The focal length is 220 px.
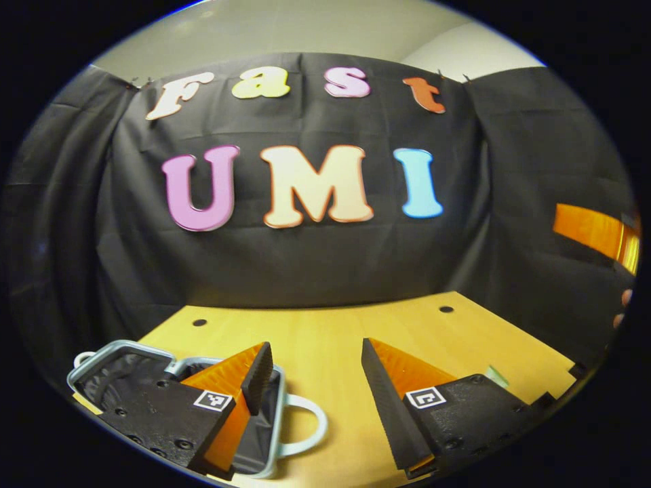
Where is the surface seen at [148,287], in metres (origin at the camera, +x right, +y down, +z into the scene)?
(-0.719, 0.198, 0.653)

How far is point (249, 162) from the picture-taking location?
63.3cm

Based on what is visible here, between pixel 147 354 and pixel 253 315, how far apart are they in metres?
0.403

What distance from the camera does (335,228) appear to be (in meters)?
0.728

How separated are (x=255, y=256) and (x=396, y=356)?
64.7cm

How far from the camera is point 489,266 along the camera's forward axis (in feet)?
2.366

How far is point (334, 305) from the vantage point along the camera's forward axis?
75.9cm

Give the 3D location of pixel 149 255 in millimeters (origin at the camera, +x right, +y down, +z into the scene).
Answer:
(-677, 46, 635)

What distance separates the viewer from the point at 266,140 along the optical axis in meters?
0.632

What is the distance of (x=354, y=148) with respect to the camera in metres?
0.685

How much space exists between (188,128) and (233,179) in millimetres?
332

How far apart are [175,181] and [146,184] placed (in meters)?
0.159

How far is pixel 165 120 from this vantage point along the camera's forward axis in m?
0.547

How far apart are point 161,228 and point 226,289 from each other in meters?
0.360

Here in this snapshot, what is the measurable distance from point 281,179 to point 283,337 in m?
0.545

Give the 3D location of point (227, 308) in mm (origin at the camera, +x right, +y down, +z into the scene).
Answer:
(-363, 272, 717)

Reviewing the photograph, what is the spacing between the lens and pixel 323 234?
72.4cm

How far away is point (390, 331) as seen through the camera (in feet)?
1.808
